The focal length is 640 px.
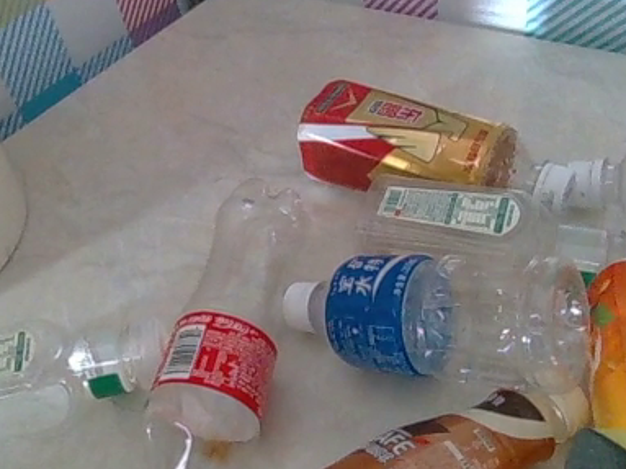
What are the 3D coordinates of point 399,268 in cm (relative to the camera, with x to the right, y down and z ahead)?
(4.4, 1.8, 34.1)

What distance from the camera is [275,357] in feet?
1.194

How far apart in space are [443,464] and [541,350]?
0.218 ft

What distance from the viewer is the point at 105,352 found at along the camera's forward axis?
1.214 feet

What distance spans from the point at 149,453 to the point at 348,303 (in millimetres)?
145

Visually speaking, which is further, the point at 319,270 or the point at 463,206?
the point at 319,270

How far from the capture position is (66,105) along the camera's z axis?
25.73 inches

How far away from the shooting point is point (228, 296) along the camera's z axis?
35.8 centimetres

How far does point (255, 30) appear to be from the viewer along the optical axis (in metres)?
0.697

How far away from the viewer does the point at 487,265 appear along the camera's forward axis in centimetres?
32.3

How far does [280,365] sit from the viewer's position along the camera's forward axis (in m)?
0.392

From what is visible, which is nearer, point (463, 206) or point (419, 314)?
point (419, 314)

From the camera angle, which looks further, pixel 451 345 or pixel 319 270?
pixel 319 270

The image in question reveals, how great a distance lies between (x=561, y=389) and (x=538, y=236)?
0.300 ft

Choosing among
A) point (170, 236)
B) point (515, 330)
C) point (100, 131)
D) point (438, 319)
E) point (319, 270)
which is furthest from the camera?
point (100, 131)

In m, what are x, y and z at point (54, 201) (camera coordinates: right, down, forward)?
(-0.226, -0.029, 0.540)

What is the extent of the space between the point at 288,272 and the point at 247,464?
0.404 ft

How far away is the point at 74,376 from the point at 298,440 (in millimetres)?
157

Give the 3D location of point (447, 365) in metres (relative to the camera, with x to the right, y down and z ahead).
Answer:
(0.064, 0.064, 0.324)

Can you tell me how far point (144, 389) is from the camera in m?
0.372

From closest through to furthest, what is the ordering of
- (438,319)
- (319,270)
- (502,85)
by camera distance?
(438,319), (319,270), (502,85)

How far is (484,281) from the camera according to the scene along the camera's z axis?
311 mm
